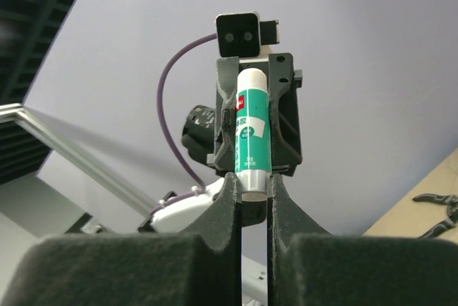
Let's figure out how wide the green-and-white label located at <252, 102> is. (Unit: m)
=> 0.018
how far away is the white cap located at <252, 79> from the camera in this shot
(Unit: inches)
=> 6.7
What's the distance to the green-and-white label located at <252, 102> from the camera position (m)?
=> 0.163
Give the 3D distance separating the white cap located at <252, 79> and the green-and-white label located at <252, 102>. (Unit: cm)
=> 1.6
